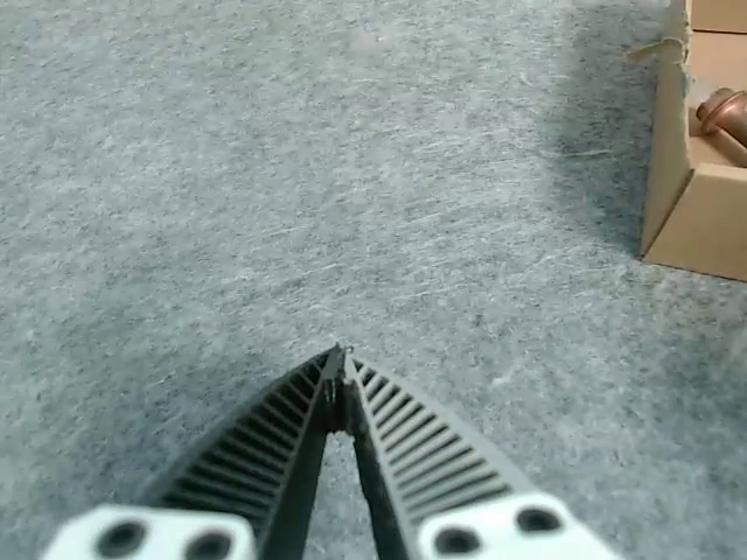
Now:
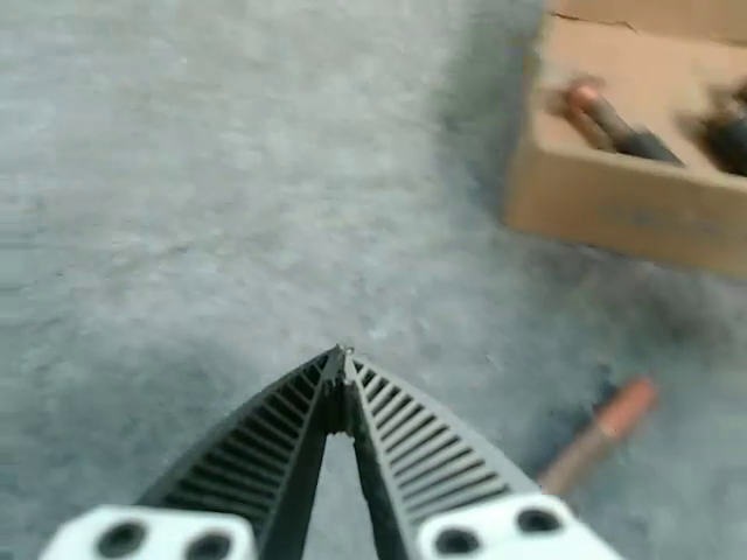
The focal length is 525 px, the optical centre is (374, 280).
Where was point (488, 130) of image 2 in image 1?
[613, 154]
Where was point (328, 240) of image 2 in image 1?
[440, 278]
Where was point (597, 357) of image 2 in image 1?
out of view
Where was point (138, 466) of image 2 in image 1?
hidden
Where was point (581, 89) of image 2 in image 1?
[721, 103]
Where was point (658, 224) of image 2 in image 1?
out of view
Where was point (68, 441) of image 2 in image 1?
hidden
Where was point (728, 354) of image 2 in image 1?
out of view
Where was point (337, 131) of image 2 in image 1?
[446, 165]
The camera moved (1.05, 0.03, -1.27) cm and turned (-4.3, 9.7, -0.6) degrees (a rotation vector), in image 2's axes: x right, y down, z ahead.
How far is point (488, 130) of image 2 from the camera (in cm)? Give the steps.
In image 1: (613, 154)
Lens distortion: small
With the camera's turn undone = (613, 154) rotated by (4.3, -9.7, 0.6) degrees = (517, 122)
Disparity in x = 517 - 488 = 29 px
Pixels from centre = 517 - 374 = 143 px
Depth = (focal length × move right - pixels from centre × move ahead) / disparity = (525 × 1.05 - 143 × (-1.27)) / 29 = (551.25 - (-181.61)) / 29 = 732.86 / 29 = 25.3 cm
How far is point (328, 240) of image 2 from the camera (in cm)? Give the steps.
In image 1: (440, 278)
Lens distortion: small
With the camera's turn undone = (440, 278) rotated by (4.3, -9.7, 0.6) degrees = (351, 239)
Disparity in x = 351 - 328 = 23 px
Pixels from centre = 351 - 374 = -23 px
Depth = (focal length × move right - pixels from centre × move ahead) / disparity = (525 × 1.05 - (-23) × (-1.27)) / 23 = (551.25 - 29.21) / 23 = 522.04 / 23 = 22.7 cm
